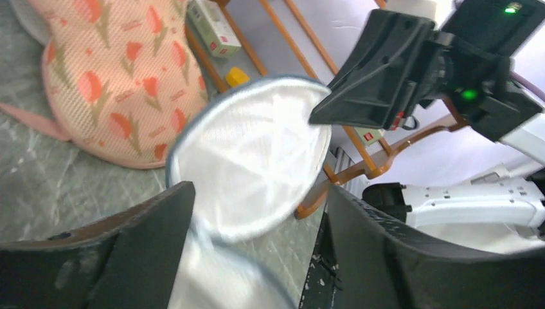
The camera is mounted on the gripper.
**Estimate how far from the lens the point at 249,59 is. Measure in m.**
That's 0.627 meters.

**Depth estimate for the point at 508,204, please. Measure in m.**
It's roughly 0.420 meters from the lens.

**How far is it from the point at 463,221 over to the point at 290,29? Measure in m.**
Roughly 0.456 meters.

**Please report the distance between the lens and the point at 290,125. Measure in m.**
Approximately 0.229 meters.

**What's farther from the viewpoint: the point at 463,221 or the point at 290,29?**
The point at 290,29 sits farther back.

**For this photo, is the point at 538,191 or the point at 256,91 closer to the camera?**
Going with the point at 256,91.

**need distance the point at 290,125 to the point at 538,191
Measure in m.**
It's about 0.443 meters.

